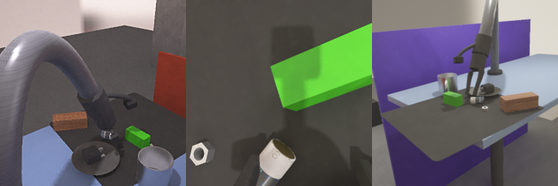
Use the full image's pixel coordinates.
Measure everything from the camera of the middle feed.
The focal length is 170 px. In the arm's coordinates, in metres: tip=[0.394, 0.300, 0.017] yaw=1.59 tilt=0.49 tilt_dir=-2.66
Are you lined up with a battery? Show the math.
Battery: at (274, 163)
Going straight down, the gripper lands at: (313, 158)
Gap right in the image ≈ -0.027 m
Gap up in the image ≈ 0.001 m
Image right, in the arm's axes = (cos(yaw), sin(yaw)) = (cos(1.59), sin(1.59)) = (-0.019, 1.000)
Image up, in the arm's axes = (-sin(yaw), cos(yaw)) = (-1.000, -0.019)
Move = gap right * image right + gap up * image up = -0.027 * (-0.019, 1.000) + 0.001 * (-1.000, -0.019) = (0.000, -0.027) m
New position = tip + move = (0.394, 0.300) + (0.000, -0.027) = (0.394, 0.273) m
Distance to move = sqrt(0.000^2 + (-0.027)^2) = 0.027 m
Lined up (within 0.02 m)? 0.027 >= 0.02, so no
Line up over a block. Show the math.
Block: at (332, 69)
Going straight down, the gripper lands at: (313, 158)
Gap right in the image ≈ 0.017 m
Gap up in the image ≈ 0.069 m
Image right, in the arm's axes = (cos(yaw), sin(yaw)) = (cos(1.59), sin(1.59)) = (-0.019, 1.000)
Image up, in the arm's axes = (-sin(yaw), cos(yaw)) = (-1.000, -0.019)
Move = gap right * image right + gap up * image up = 0.017 * (-0.019, 1.000) + 0.069 * (-1.000, -0.019) = (-0.069, 0.016) m
New position = tip + move = (0.394, 0.300) + (-0.069, 0.016) = (0.325, 0.316) m
Distance to move = sqrt((-0.069)^2 + 0.016^2) = 0.071 m
Lined up already (within 0.02 m)? 0.071 >= 0.02, so no
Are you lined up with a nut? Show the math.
Nut: at (198, 153)
Going straight down, the gripper lands at: (313, 158)
Gap right in the image ≈ -0.117 m
Gap up in the image ≈ -0.004 m
Image right, in the arm's axes = (cos(yaw), sin(yaw)) = (cos(1.59), sin(1.59)) = (-0.019, 1.000)
Image up, in the arm's axes = (-sin(yaw), cos(yaw)) = (-1.000, -0.019)
Move = gap right * image right + gap up * image up = -0.117 * (-0.019, 1.000) + (-0.004) * (-1.000, -0.019) = (0.006, -0.117) m
New position = tip + move = (0.394, 0.300) + (0.006, -0.117) = (0.400, 0.183) m
Distance to move = sqrt(0.006^2 + (-0.117)^2) = 0.117 m
Lined up (within 0.02 m)? 0.117 >= 0.02, so no
